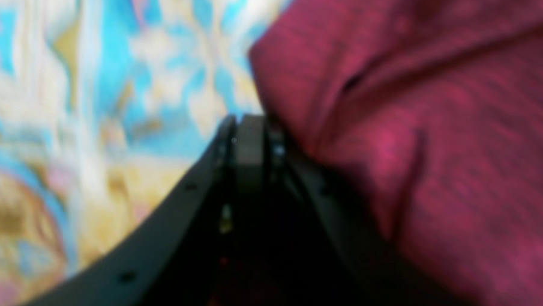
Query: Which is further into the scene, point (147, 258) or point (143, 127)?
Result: point (143, 127)
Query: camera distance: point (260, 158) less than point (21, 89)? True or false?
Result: true
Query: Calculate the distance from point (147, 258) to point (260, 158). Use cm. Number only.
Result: 4.3
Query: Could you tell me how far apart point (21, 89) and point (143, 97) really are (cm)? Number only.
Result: 4.6
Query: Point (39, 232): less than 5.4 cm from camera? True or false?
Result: false
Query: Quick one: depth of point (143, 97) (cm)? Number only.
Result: 11.6
